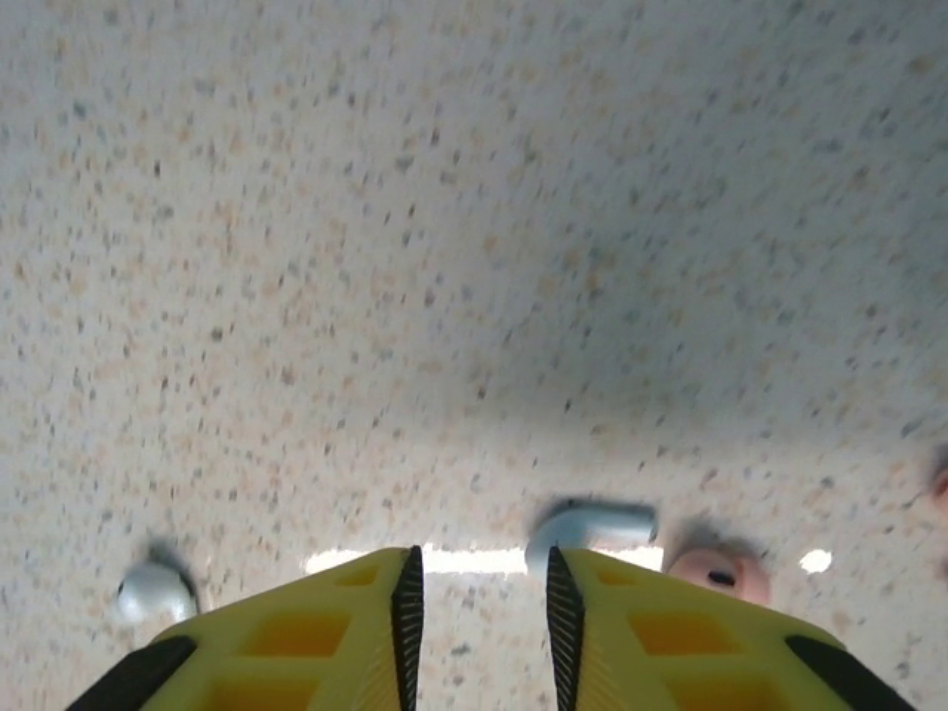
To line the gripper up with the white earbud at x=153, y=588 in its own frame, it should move 9.5 cm left and 6.0 cm down.
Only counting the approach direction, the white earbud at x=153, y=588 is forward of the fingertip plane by 5.1 cm.
